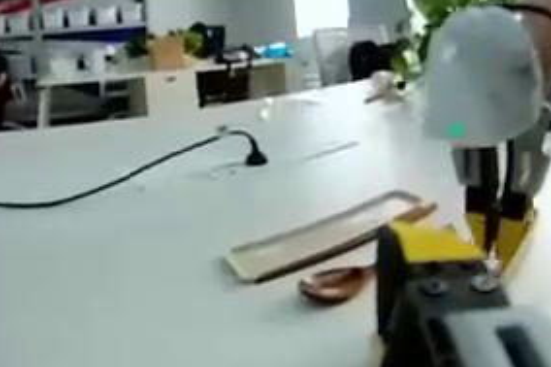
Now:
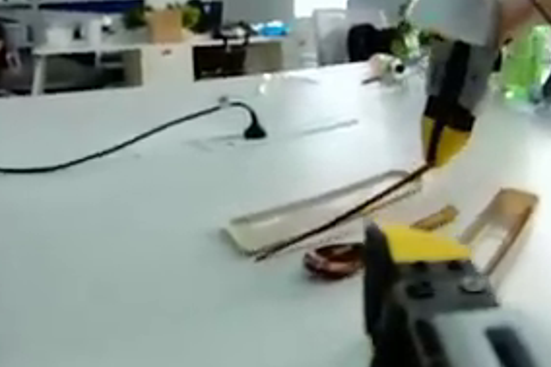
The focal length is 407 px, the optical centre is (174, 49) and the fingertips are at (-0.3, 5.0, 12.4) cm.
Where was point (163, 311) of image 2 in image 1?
[166, 339]
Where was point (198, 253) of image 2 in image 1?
[201, 283]
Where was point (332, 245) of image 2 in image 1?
[331, 270]
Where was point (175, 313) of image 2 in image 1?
[178, 341]
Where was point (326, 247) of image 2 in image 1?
[325, 272]
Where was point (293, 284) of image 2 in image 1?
[294, 310]
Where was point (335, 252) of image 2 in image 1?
[333, 277]
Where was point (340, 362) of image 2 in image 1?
out of view
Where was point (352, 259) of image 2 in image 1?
[351, 282]
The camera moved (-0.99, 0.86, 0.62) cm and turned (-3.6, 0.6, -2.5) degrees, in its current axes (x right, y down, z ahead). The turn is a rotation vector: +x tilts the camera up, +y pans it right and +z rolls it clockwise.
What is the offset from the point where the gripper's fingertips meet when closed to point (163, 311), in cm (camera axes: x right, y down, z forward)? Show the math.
Same point in image 1: (166, 339)
Lens distortion: too large to triangulate
Estimated depth ≈ 23.6 cm
Right of the camera ≈ -0.7 cm
Down from the camera ≈ 17.9 cm
Offset = (right, down, depth) - fingertips = (-0.7, 17.9, 23.6) - (-0.3, 5.0, 12.4) = (-0.4, 12.9, 11.2) cm
Between the fingers? no
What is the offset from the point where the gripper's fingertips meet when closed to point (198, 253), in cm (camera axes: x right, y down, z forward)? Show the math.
Same point in image 1: (201, 283)
Lens distortion: too large to triangulate
Estimated depth ≈ 31.0 cm
Right of the camera ≈ 2.0 cm
Down from the camera ≈ 17.0 cm
Offset = (right, down, depth) - fingertips = (2.0, 17.0, 31.0) - (-0.3, 5.0, 12.4) = (2.3, 12.0, 18.6) cm
Between the fingers? no
